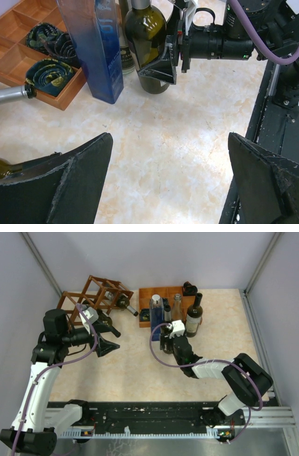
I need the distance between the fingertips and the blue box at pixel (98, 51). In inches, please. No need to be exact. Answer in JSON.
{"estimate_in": 10}
